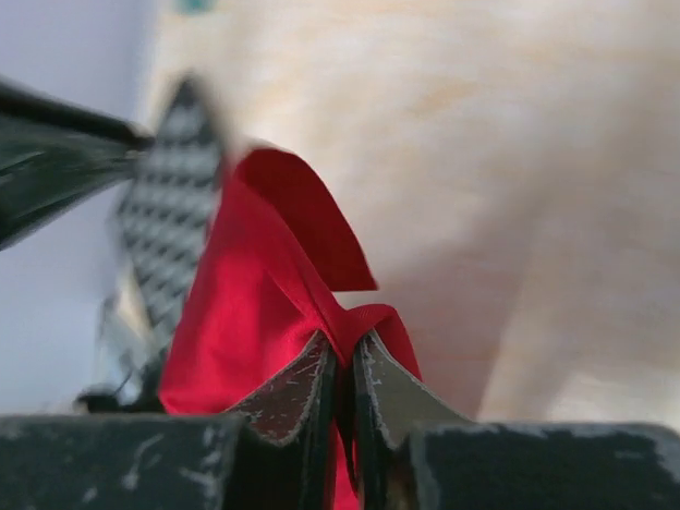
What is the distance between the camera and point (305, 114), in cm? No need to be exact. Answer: around 49 centimetres
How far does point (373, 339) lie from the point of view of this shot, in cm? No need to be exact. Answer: around 12 centimetres
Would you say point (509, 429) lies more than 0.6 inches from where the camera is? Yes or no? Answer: yes
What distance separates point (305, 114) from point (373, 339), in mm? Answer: around 404 millimetres
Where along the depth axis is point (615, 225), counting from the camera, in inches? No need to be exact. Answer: around 11 inches
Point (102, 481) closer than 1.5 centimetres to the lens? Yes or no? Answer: no
